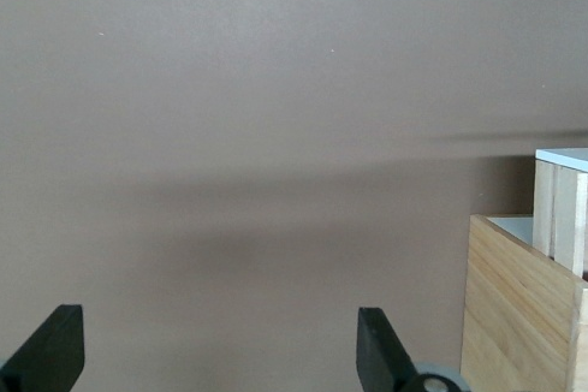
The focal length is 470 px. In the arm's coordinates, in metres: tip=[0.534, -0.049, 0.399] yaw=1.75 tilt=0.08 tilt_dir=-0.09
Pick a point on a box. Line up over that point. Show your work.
Box: at (548, 331)
Where the gripper would land: (250, 136)
Offset right in the picture ≈ 0.274 m
Offset up in the picture ≈ -0.160 m
Picture right, in the arm's axes = (cos(yaw), sin(yaw)) = (cos(1.75), sin(1.75)) = (-0.178, 0.984)
Picture up, in the arm's axes = (-sin(yaw), cos(yaw)) = (-0.984, -0.178)
Move = offset right · picture right + offset up · picture up = 0.274 · (-0.178, 0.984) + (-0.160) · (-0.984, -0.178) = (0.109, 0.298) m
Target = tip + move = (0.534, -0.049) + (0.109, 0.298) = (0.643, 0.249) m
Length of the move = √(0.109² + 0.298²) = 0.317 m
Lined up before moving (within 0.02 m)? 0.317 ≥ 0.02, so no
